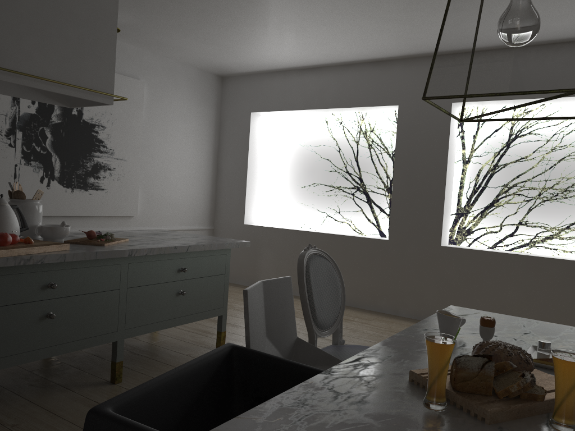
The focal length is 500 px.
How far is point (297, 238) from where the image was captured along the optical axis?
524cm

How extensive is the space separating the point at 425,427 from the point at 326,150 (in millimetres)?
4639

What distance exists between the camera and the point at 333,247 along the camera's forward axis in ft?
16.4

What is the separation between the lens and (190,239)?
3187 mm

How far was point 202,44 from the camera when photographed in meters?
4.57

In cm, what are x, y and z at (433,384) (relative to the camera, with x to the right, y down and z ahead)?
(33, 38, 112)

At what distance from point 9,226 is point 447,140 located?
3458 millimetres

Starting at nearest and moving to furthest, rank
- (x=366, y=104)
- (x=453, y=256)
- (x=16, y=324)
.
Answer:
(x=16, y=324) → (x=453, y=256) → (x=366, y=104)

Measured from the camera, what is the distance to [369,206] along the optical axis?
5.23 m

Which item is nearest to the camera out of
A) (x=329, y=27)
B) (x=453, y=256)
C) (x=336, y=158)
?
(x=329, y=27)

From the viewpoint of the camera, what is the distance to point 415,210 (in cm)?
453

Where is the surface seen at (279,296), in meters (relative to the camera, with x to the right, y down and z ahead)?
(-0.03, 0.29, 1.82)

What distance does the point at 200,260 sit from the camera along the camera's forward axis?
120 inches

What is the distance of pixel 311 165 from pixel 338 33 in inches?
72.9

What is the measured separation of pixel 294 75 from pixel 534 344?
13.5 ft

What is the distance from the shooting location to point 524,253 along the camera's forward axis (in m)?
4.12

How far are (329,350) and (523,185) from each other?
3.07 m

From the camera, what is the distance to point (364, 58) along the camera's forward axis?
4.66 metres

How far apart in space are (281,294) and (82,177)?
10.4 feet

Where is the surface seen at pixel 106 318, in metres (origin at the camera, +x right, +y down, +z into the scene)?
(-0.91, 0.52, 2.52)

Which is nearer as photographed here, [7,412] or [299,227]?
[7,412]

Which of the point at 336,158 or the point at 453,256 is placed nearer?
the point at 453,256

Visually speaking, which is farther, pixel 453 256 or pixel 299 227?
pixel 299 227
